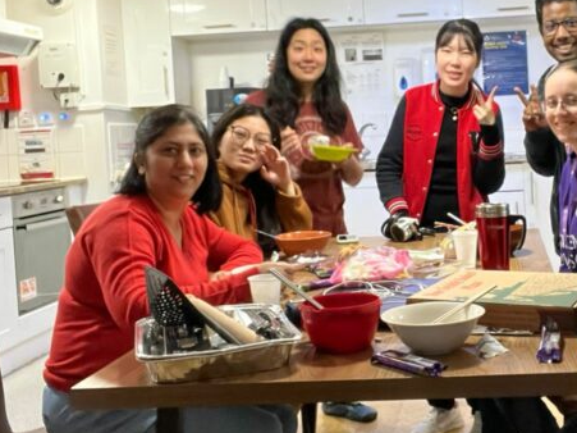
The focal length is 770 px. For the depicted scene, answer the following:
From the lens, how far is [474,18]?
16.1ft

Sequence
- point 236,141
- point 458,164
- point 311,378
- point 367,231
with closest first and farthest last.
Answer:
point 311,378
point 236,141
point 458,164
point 367,231

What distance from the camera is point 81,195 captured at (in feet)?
17.2

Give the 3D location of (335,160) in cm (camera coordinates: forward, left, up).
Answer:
(235, -15, 17)

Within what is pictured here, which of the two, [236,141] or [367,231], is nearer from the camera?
[236,141]

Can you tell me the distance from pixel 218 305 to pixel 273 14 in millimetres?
3980

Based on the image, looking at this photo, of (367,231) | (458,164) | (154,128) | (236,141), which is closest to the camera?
(154,128)

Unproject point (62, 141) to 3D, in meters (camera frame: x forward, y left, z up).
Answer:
(5.32, 1.44, 0.50)

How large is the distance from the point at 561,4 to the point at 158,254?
1.45 m

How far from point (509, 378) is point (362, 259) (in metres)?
0.70

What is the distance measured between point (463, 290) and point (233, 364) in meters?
0.44

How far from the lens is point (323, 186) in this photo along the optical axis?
2.59 meters

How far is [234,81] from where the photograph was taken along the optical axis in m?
5.69

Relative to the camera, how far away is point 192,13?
211 inches

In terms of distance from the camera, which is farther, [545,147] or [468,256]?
[545,147]

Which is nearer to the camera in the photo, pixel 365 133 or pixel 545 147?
pixel 545 147

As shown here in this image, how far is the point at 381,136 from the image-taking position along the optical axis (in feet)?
18.2

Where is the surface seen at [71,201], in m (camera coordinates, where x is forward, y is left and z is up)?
(5.10, 1.32, 0.11)

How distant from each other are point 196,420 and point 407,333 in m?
0.62

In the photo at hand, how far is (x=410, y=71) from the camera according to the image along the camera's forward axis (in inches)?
210

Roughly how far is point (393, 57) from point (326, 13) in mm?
608

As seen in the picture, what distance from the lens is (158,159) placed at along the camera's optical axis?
65.2 inches

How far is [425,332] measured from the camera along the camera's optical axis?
1.10 meters
